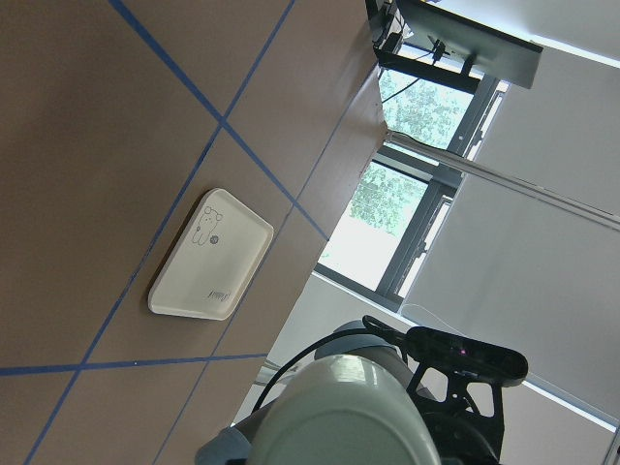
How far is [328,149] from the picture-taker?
1053mm

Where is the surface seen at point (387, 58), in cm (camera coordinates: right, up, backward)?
(20.3, 45.9, -117.2)

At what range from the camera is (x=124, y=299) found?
0.638 meters

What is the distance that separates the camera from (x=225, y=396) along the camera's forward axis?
46.17 inches

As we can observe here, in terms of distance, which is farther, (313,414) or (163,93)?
(163,93)

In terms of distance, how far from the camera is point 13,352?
1.659 feet

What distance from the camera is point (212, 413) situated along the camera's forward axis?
114.7 cm

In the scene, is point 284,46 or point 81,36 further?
point 284,46

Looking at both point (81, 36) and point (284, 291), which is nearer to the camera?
point (81, 36)

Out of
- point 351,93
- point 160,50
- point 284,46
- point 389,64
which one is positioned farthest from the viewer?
point 389,64

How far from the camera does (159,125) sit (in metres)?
0.551

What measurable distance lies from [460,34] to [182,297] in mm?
786

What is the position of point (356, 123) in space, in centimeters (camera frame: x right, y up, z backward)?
(11.6, 28.0, -113.6)

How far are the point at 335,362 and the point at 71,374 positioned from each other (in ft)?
1.891

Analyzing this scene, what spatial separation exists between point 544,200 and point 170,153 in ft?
3.555

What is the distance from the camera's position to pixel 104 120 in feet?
1.566

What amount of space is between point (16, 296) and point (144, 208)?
180mm

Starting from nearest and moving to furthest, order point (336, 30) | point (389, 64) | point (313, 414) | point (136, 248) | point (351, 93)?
point (313, 414)
point (136, 248)
point (336, 30)
point (351, 93)
point (389, 64)

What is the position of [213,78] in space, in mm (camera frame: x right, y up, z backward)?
(-129, 207, -600)

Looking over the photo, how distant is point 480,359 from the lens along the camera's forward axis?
32.1 centimetres

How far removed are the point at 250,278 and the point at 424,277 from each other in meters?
1.554

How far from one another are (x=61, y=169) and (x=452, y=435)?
0.431 m

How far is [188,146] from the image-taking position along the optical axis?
61.5cm
